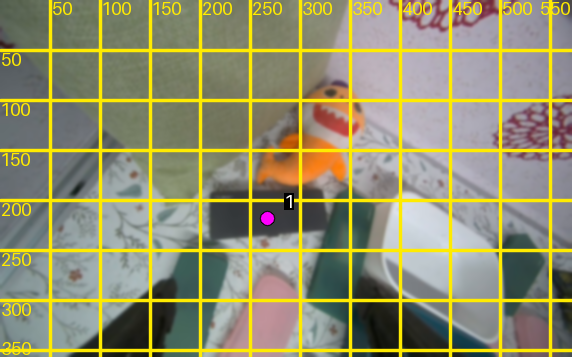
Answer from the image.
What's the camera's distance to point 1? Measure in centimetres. about 31 centimetres
